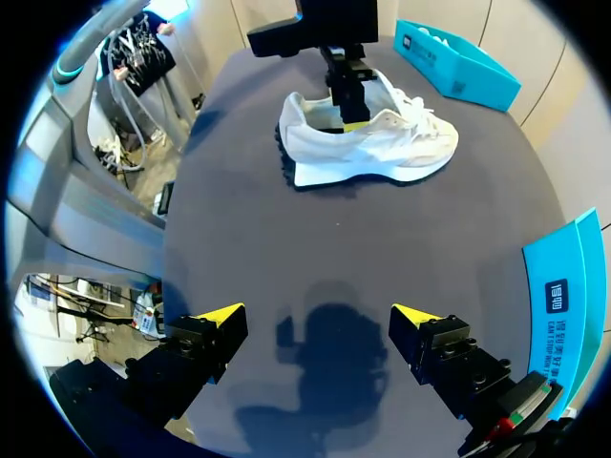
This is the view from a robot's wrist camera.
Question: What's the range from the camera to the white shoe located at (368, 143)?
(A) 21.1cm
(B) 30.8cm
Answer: A

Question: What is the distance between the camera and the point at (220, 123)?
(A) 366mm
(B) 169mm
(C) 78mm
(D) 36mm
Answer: A

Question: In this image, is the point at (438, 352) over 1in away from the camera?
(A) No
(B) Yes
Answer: B

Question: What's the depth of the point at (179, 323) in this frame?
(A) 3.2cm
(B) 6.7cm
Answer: B

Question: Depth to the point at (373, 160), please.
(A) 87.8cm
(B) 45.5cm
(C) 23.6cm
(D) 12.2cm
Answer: C

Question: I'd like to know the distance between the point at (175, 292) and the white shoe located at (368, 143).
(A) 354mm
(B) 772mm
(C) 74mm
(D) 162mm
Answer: A

